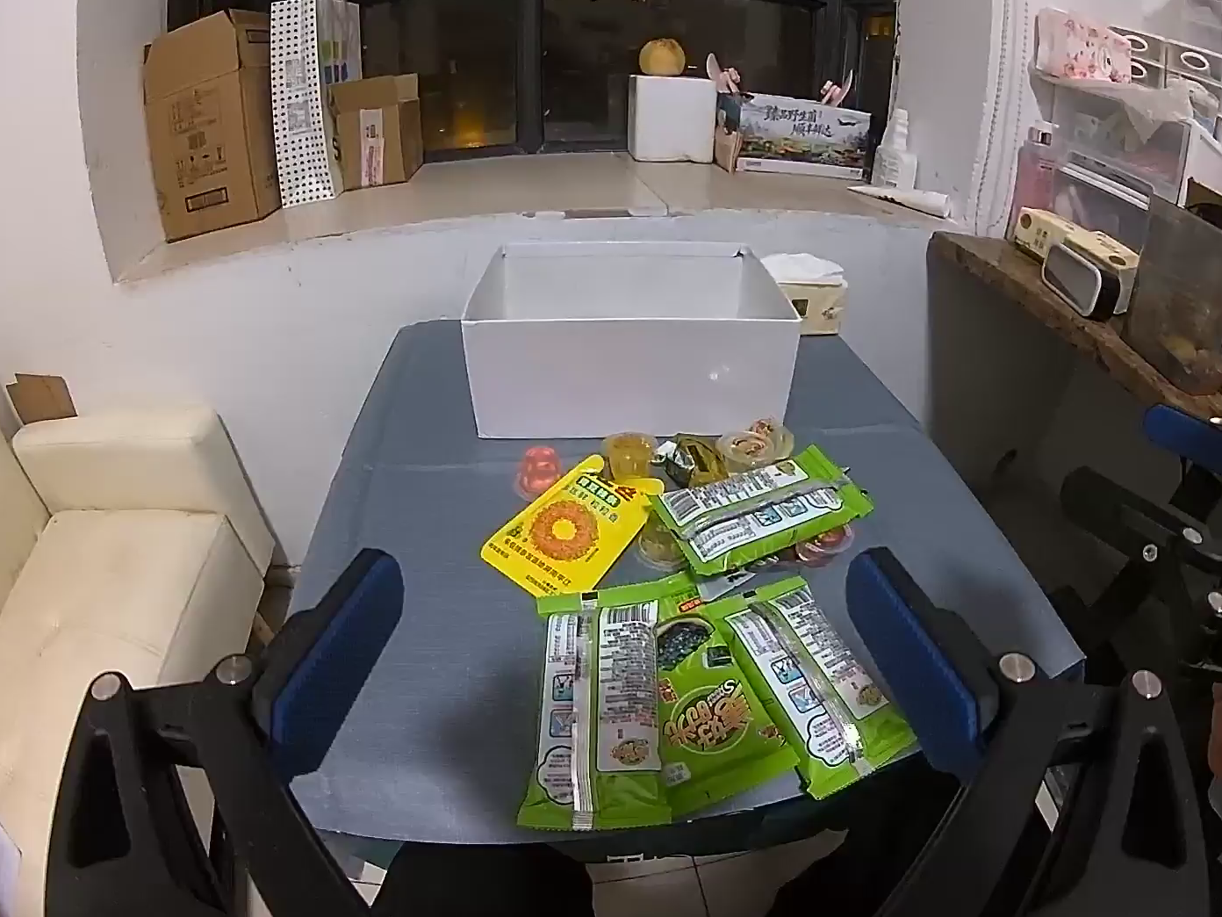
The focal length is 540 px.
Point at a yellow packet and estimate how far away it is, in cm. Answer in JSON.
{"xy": [562, 542], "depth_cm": 37.1}
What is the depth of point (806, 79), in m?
1.129
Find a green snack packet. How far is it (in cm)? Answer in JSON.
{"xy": [596, 776], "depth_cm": 22.3}
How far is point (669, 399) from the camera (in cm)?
47.0
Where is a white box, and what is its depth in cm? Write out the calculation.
Location: (582, 340)
Edge pixels: (463, 340), (798, 340)
Apparent size = 798 - 463 = 335 px
True size ≈ 28.0 cm
Depth = focal length × true size / apparent size = 540 × 28.0 / 335 = 45.1 cm
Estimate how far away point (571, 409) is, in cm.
47.0
